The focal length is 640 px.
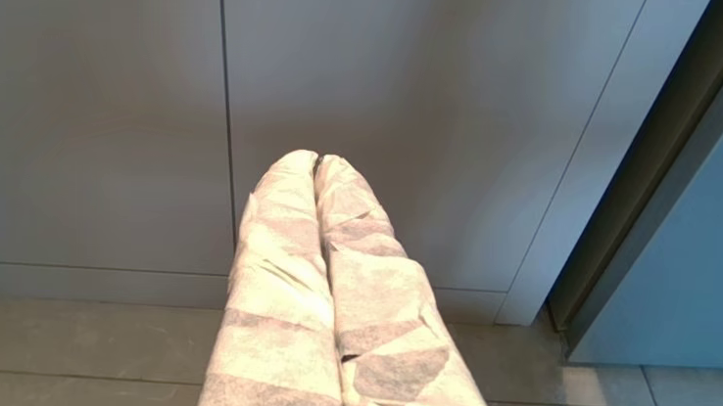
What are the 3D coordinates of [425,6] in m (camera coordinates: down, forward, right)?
(-0.221, 0.743, 0.065)

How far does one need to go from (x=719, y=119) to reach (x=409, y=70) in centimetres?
35.2

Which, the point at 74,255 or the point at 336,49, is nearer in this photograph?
the point at 336,49

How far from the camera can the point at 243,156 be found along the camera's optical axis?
88.8 cm

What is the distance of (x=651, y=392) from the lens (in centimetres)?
118.8

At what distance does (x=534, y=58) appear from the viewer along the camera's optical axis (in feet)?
2.65

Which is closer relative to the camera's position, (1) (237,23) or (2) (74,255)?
(1) (237,23)

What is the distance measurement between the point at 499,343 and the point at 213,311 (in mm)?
519

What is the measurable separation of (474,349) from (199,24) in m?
0.76

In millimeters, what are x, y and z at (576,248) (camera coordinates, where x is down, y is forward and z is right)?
(76, 1152, 348)

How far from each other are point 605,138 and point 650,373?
0.52 m

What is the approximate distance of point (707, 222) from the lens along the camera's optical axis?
0.92 m

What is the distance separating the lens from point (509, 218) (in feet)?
3.36

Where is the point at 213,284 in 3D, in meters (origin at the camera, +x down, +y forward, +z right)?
(0.141, 1.109, -0.267)

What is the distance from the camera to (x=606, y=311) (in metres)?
1.07

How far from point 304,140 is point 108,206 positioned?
0.34m

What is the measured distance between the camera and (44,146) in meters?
0.85

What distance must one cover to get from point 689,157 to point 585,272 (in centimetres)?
30.8

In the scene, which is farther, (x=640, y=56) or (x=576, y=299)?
(x=576, y=299)

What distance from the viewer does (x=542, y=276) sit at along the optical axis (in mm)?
1132

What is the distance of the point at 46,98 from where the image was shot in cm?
78.6
